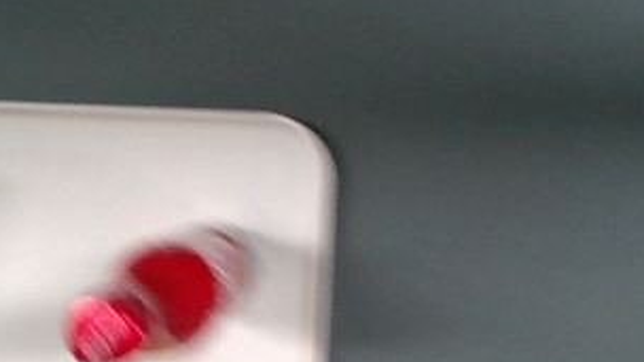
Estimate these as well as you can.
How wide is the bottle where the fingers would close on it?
Around 48 millimetres

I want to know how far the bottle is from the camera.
Around 376 millimetres

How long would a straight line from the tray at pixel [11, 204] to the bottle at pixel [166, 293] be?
Around 151 millimetres

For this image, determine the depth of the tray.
Around 471 millimetres

